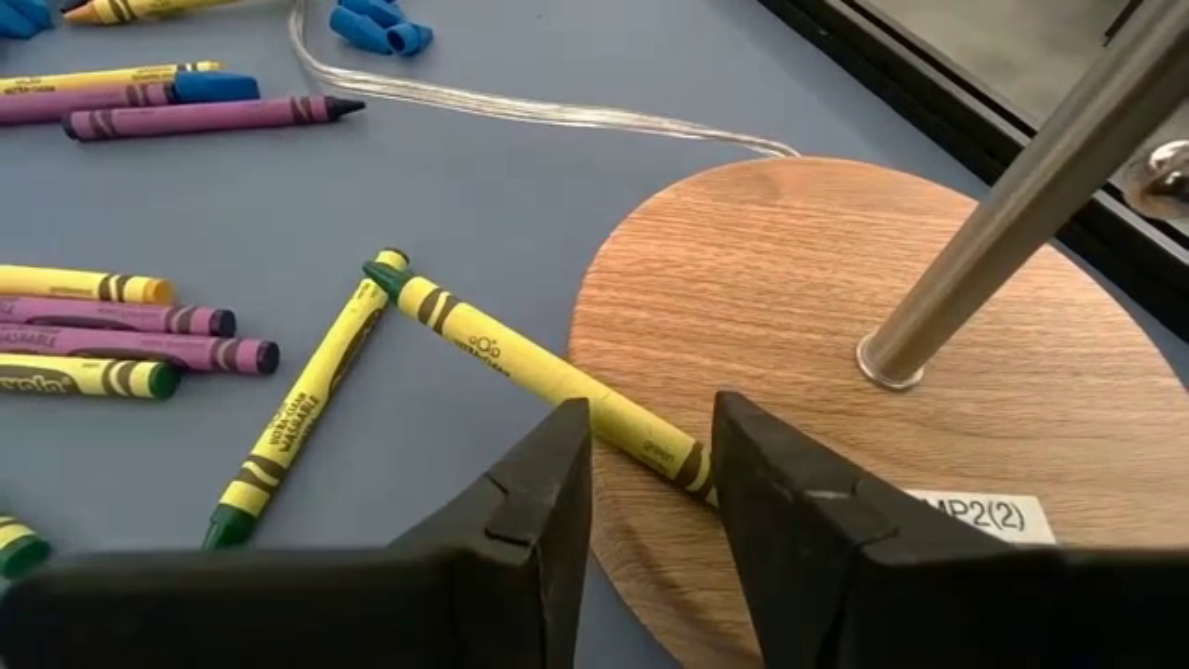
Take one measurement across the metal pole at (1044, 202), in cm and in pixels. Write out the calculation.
Real size ~ 1.1 cm
Edge pixels: (1007, 171), (1066, 220)
Apparent size = sqrt((1066 - 1007)**2 + (220 - 171)**2) = 77 px
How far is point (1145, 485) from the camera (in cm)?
11.7
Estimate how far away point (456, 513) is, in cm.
6.5
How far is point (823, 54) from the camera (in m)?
0.260
